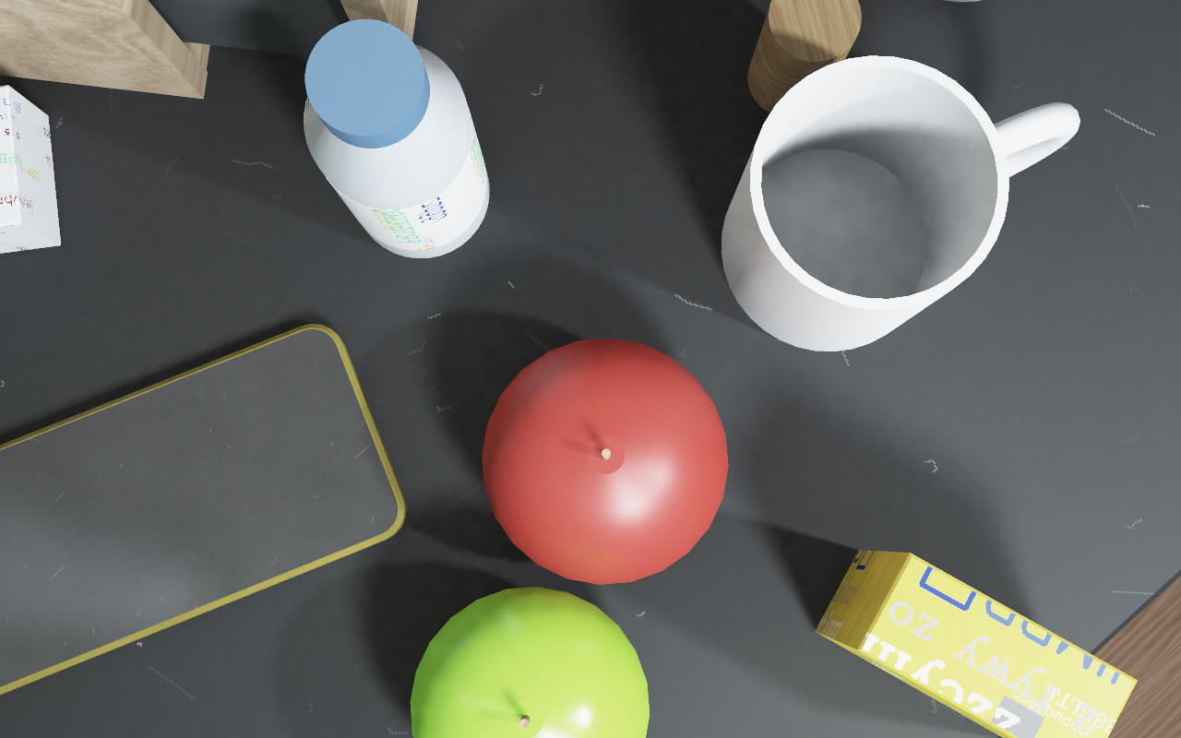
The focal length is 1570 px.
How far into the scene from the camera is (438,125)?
417mm

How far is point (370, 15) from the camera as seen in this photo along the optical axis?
0.461m

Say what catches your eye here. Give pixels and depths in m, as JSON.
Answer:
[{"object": "mug", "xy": [873, 198], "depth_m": 0.519}, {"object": "bottle", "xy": [395, 138], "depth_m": 0.401}]

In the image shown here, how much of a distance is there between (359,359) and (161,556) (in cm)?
8.9

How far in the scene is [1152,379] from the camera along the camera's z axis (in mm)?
517

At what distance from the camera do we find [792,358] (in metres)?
0.518

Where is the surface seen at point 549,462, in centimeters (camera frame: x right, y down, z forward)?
(-1.2, 2.7, 44.8)

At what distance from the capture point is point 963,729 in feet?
1.656

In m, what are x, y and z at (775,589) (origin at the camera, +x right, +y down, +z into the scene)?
(0.060, 0.072, 0.510)

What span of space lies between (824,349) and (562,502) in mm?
115

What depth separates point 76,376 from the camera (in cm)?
51.7

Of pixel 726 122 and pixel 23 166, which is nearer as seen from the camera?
pixel 23 166

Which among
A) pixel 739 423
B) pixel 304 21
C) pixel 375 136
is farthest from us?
pixel 739 423

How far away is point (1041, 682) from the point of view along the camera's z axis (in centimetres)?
42.3

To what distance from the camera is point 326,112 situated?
1.286ft

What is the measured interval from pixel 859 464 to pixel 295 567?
185 millimetres

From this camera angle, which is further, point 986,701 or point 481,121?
point 481,121

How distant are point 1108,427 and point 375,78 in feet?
0.889
